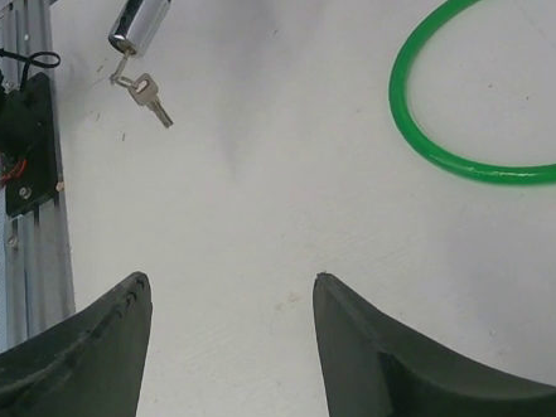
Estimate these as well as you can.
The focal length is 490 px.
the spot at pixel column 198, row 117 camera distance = 18.8 in
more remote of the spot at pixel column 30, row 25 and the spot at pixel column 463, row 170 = The spot at pixel column 30, row 25
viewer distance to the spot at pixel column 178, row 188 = 17.8 in
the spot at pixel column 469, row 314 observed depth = 12.5 in
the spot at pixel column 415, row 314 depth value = 13.0 in
